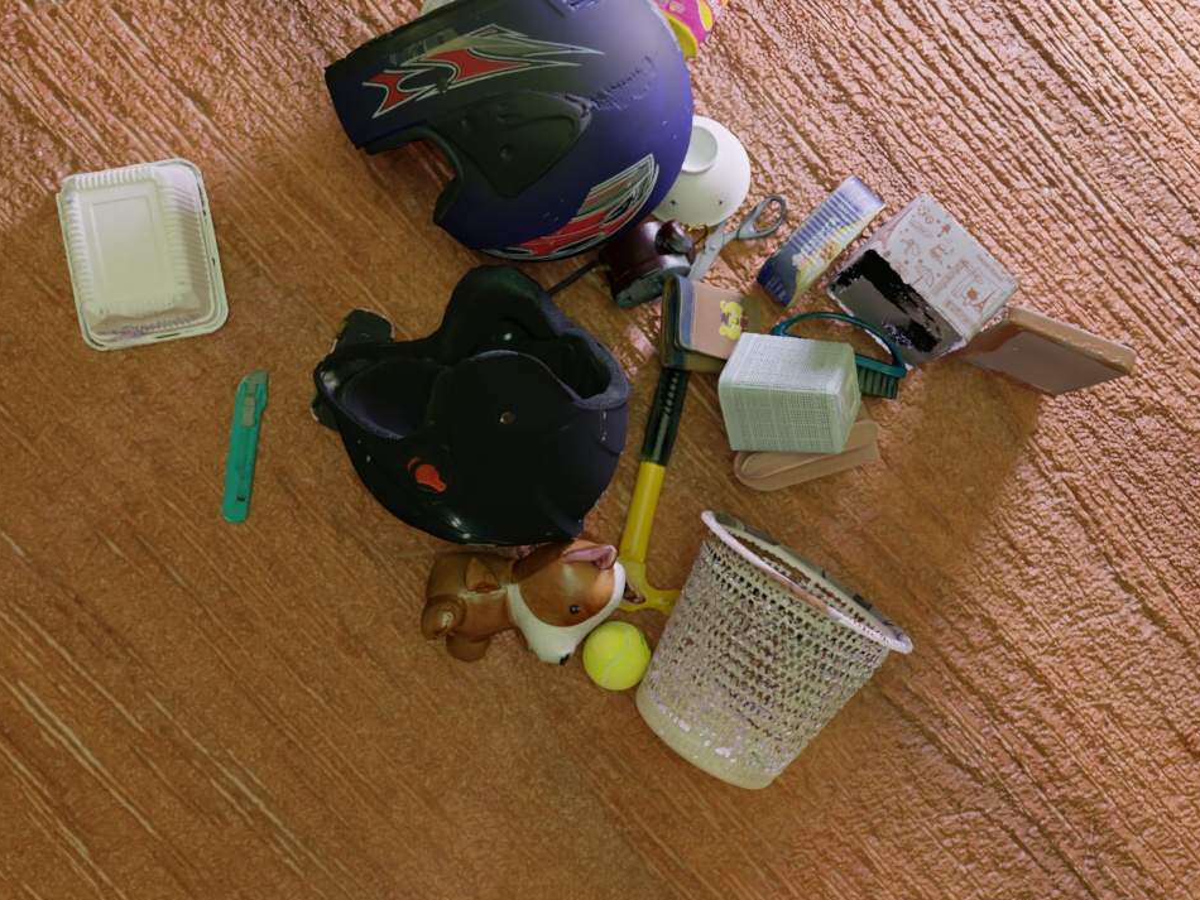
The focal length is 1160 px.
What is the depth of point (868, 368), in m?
1.133
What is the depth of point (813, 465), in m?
1.117
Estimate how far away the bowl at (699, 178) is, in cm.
114.8
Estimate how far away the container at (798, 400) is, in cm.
109.9
